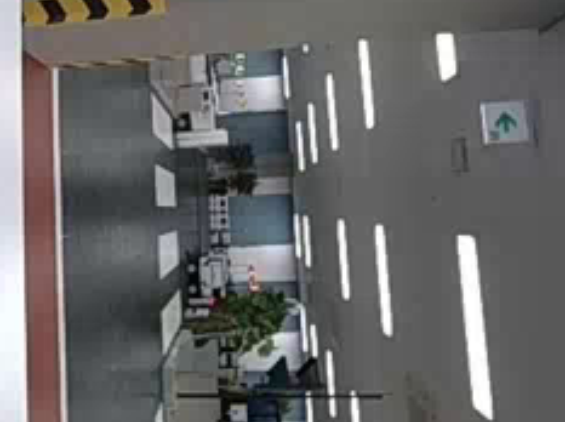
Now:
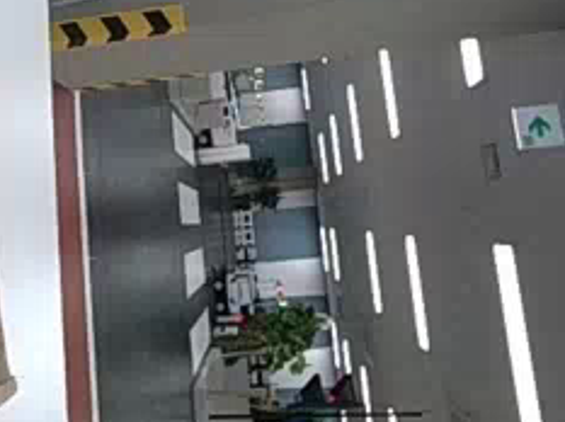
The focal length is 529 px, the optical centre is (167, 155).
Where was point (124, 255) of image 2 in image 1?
[98, 236]
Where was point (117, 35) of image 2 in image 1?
[97, 13]
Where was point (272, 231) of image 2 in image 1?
[247, 217]
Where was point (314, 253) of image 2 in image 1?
[287, 239]
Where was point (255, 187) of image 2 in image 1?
[232, 173]
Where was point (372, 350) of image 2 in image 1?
[338, 335]
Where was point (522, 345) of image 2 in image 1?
[479, 332]
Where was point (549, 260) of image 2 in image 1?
[508, 252]
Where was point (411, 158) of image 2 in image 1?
[384, 149]
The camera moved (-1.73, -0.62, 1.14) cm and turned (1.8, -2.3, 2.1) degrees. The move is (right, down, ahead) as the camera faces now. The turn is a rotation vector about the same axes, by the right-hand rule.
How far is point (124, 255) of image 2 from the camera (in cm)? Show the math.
In image 1: (98, 236)
Lens distortion: small
With the camera's turn undone = (98, 236) rotated by (-1.8, 2.3, -2.1) degrees = (122, 255)
Shift in x = 122 - 124 = -2 px, too small to triangulate
Estimated depth ≈ 393.1 cm
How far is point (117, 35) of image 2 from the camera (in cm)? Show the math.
In image 1: (97, 13)
Lens distortion: small
With the camera's turn undone = (97, 13) rotated by (-1.8, 2.3, -2.1) degrees = (114, 34)
Shift in x = 114 - 117 = -3 px, too small to triangulate
Estimated depth ≈ 229.3 cm
